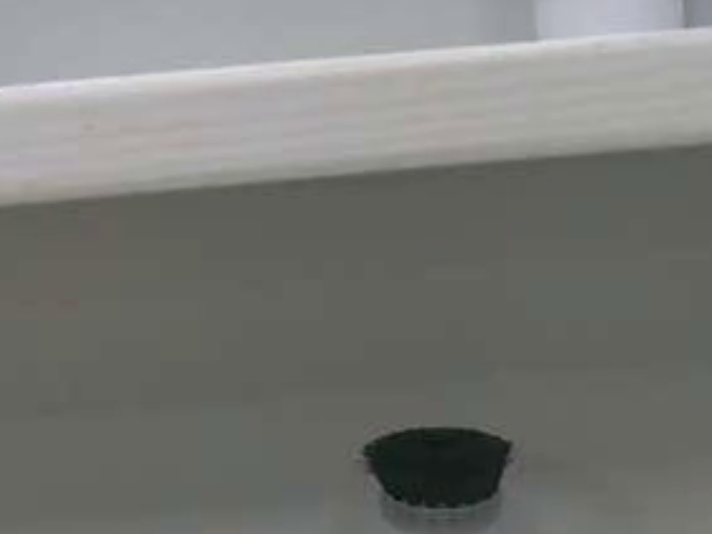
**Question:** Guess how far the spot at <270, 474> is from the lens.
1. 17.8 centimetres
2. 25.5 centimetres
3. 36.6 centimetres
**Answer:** 2. 25.5 centimetres

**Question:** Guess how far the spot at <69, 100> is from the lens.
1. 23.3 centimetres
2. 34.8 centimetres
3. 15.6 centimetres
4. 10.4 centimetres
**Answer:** 3. 15.6 centimetres

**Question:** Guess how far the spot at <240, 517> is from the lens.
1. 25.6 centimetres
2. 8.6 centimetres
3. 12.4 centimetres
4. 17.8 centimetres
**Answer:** 1. 25.6 centimetres

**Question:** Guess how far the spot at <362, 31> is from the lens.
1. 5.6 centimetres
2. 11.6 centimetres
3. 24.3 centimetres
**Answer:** 3. 24.3 centimetres

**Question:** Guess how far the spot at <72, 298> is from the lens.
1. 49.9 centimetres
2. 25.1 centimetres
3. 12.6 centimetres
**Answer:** 2. 25.1 centimetres

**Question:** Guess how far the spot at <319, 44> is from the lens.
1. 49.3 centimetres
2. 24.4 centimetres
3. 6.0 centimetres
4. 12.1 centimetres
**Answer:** 2. 24.4 centimetres

